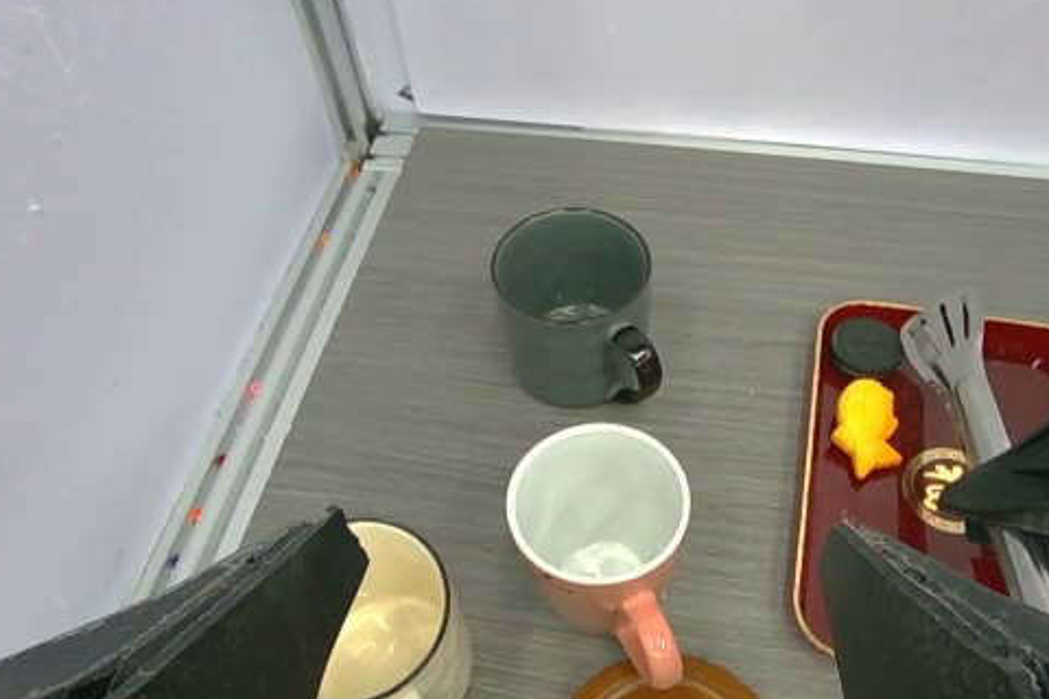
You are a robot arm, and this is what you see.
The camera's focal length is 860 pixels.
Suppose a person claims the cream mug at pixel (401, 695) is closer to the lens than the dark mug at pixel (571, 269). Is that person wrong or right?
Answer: Right.
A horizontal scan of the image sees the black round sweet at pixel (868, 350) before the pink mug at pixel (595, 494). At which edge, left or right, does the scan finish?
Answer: Left.
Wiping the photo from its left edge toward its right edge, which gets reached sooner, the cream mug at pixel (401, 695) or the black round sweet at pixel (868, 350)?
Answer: The cream mug.
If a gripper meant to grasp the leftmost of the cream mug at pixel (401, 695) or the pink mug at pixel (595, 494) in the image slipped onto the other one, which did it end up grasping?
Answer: The pink mug.
